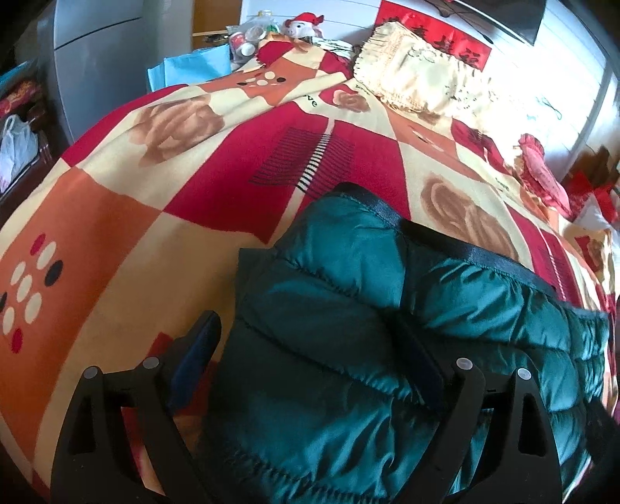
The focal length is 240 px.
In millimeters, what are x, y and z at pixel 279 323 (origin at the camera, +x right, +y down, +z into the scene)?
(-12, 33, 107)

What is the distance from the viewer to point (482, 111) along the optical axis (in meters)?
0.58

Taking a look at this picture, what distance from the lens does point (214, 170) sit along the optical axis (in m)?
0.25

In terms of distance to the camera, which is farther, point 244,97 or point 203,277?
point 244,97

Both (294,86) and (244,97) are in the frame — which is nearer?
(244,97)

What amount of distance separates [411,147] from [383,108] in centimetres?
25.0

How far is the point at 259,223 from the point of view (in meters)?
0.21

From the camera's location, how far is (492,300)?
3.95 inches

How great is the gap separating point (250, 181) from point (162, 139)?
0.18m

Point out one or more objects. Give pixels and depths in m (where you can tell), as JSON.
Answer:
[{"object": "grey cabinet", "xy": [97, 50]}, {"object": "toy", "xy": [302, 23]}, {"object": "white bag", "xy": [15, 143]}, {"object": "dark green quilted puffer jacket", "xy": [348, 310], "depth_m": 0.112}]

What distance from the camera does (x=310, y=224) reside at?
0.12 metres

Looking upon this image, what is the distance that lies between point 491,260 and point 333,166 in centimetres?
22.0

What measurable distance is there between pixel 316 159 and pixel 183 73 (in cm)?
67.2

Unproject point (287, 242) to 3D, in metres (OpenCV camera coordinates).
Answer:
(-0.010, -0.006, 0.126)

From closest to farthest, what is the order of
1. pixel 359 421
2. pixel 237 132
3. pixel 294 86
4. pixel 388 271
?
1. pixel 359 421
2. pixel 388 271
3. pixel 237 132
4. pixel 294 86

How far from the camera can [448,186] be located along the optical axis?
1.063ft

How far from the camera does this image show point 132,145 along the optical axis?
0.25 meters

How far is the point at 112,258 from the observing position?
16.9 cm
